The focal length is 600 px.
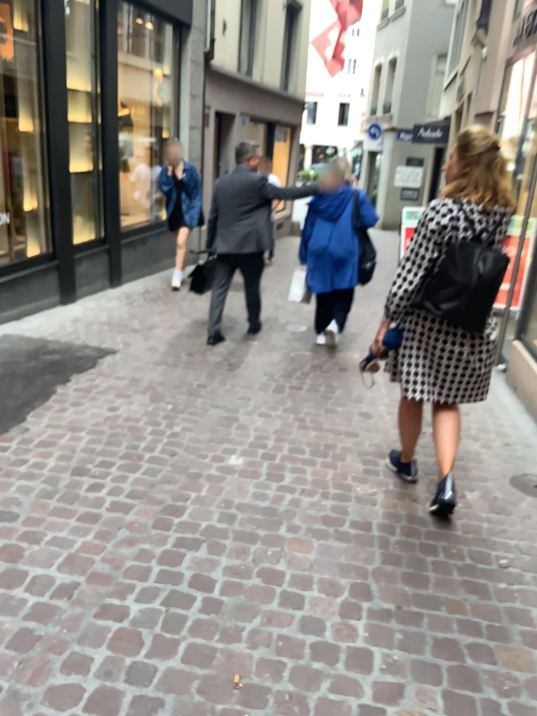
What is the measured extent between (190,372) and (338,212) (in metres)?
1.76

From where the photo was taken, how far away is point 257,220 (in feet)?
16.3

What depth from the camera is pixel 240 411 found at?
376 centimetres

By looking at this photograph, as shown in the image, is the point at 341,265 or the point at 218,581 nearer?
the point at 218,581

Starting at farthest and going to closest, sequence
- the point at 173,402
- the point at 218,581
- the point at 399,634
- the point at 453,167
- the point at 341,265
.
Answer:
the point at 341,265, the point at 173,402, the point at 453,167, the point at 218,581, the point at 399,634

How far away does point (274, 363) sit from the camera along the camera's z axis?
4770 millimetres

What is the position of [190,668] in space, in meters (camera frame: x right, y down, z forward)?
(-0.22, 0.92, 1.74)

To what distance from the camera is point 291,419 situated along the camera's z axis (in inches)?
145

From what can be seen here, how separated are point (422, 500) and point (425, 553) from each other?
46 centimetres

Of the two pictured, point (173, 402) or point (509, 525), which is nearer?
point (509, 525)

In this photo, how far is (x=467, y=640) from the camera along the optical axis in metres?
1.96

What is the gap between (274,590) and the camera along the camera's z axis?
6.94 ft

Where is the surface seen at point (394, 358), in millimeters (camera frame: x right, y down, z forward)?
(554, 34, 2625)

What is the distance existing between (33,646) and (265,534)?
37.9 inches

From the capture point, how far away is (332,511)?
2.67m

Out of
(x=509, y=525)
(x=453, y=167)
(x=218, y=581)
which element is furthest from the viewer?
(x=509, y=525)

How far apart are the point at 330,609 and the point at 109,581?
77cm

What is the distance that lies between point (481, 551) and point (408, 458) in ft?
1.96

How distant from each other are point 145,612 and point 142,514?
608mm

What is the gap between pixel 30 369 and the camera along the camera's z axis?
411 cm

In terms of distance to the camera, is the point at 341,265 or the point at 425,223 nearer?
the point at 425,223

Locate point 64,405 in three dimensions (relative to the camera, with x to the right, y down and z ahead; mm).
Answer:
(-1201, 328, 3557)

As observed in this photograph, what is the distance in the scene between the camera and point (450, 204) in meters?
2.41
